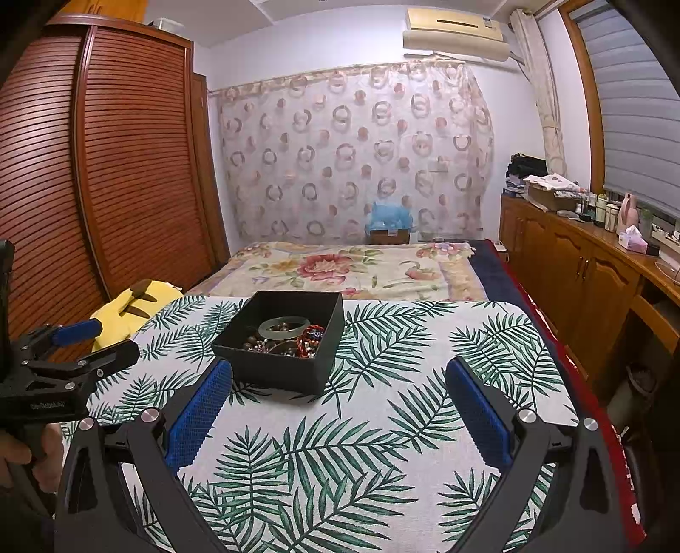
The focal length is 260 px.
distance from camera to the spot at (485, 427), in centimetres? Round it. The depth is 7 centimetres.
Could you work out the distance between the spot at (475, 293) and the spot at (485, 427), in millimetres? It's about 993 millimetres.
